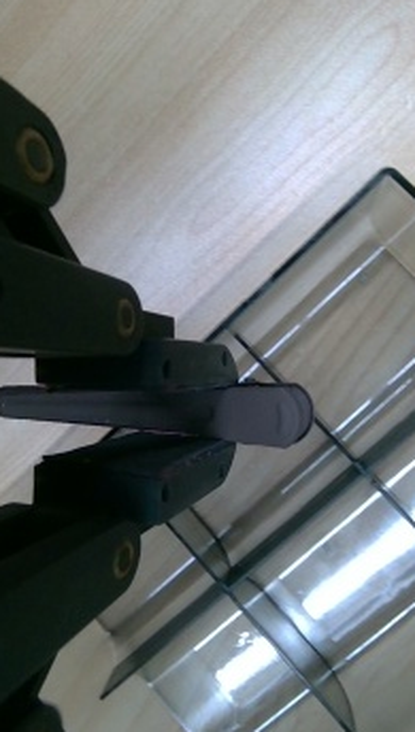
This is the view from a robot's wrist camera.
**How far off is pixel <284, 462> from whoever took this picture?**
Approximately 17.0 cm.

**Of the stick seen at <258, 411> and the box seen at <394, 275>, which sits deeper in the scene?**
The box.

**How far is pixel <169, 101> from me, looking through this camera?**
Approximately 18.1 cm.

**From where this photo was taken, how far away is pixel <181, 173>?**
Approximately 18.0 cm.

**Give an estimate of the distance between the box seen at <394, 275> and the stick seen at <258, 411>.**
Approximately 10.7 cm.

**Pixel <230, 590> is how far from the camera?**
Approximately 17.2 cm.

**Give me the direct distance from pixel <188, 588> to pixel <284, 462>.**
Approximately 6.1 cm.

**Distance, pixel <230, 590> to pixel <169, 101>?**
Approximately 19.0 cm.

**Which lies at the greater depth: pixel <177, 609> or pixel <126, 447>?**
Pixel <177, 609>.

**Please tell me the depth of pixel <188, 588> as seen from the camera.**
Approximately 17.6 cm.

